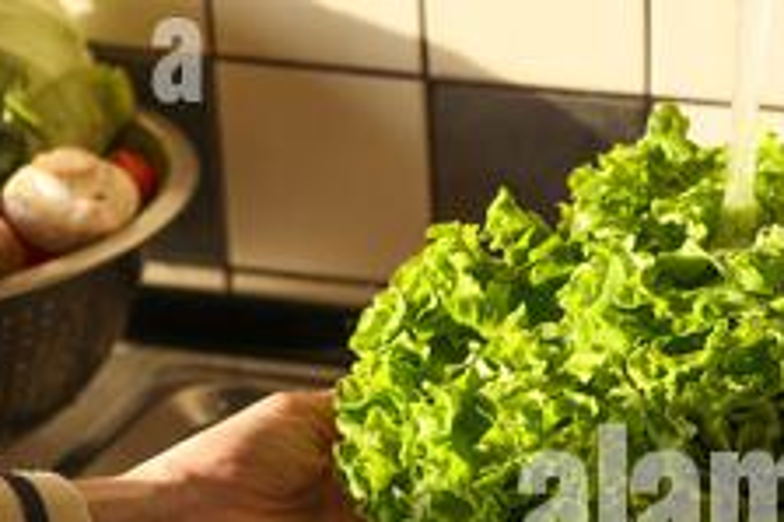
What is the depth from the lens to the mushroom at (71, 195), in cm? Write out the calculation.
Edges: (0, 201), (142, 201)
Physical size parallel to the image plane ≈ 7.2 cm
Size in pixels = 142 - 0 = 142 px
Focal length ≈ 2760 px
Depth = focal length × physical size / size in pixels = 2760 × 7.2 / 142 = 139.9 cm
